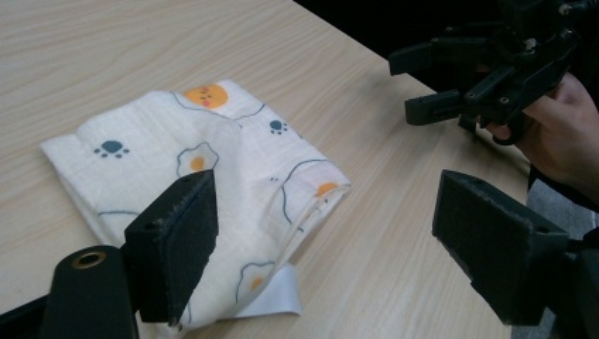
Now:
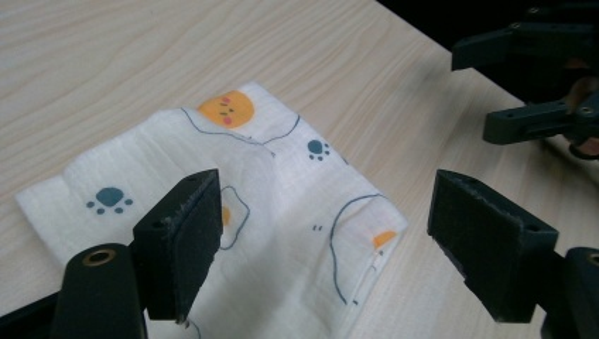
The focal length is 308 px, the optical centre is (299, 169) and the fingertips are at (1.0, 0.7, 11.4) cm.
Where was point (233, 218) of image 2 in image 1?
[206, 163]
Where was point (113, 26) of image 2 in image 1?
[118, 37]
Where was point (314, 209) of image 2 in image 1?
[272, 166]
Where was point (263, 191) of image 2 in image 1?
[231, 146]
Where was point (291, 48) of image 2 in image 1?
[262, 58]
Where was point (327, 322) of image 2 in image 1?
[276, 238]
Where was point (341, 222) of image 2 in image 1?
[293, 175]
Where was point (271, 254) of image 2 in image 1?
[237, 192]
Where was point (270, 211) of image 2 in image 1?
[236, 162]
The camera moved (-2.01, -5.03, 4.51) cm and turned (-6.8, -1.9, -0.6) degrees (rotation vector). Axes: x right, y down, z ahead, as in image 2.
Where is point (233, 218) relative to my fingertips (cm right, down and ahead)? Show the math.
In image 1: (206, 163)
Lens distortion: small
With the camera's turn undone = (206, 163) rotated by (6.8, 1.9, 0.6) degrees = (216, 125)
Parallax in y = 125 - 218 = -93 px
Pixels from centre = 125 - 169 = -44 px
Depth = (focal length * move down - pixels from centre * move ahead) / parallax = (308 * (-5.03) - (-44) * 4.51) / (-93) = (-1549.24 - (-198.44)) / (-93) = -1350.8 / (-93) = 14.5 cm
Right of the camera = (x - centre x) * depth / focal length = (233 - 299) * 14.5 / 308 = -3.1 cm
Down from the camera = (y - centre y) * depth / focal length = (218 - 169) * 14.5 / 308 = 2.3 cm
From the fingertips = (right, down, depth) - fingertips = (-3.1, 2.3, 14.5) - (1.0, 0.7, 11.4) = (-4.1, 1.6, 3.1) cm
Would the fingertips close on that exact spot? no
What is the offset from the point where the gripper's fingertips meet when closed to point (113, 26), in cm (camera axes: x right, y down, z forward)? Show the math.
In image 1: (118, 37)
Lens distortion: small
With the camera's turn undone = (118, 37) rotated by (6.8, 1.9, 0.6) degrees = (123, -8)
Parallax in y = -8 - 26 = -34 px
Pixels from centre = -8 - 169 = -177 px
Depth = (focal length * move down - pixels from centre * move ahead) / parallax = (308 * (-5.03) - (-177) * 4.51) / (-34) = (-1549.24 - (-798.27)) / (-34) = -750.97 / (-34) = 22.1 cm
Right of the camera ~ -13.5 cm
Down from the camera ~ -10.4 cm
From the fingertips = (right, down, depth) - fingertips = (-13.5, -10.4, 22.1) - (1.0, 0.7, 11.4) = (-14.5, -11.1, 10.7) cm
Would the fingertips close on that exact spot? no
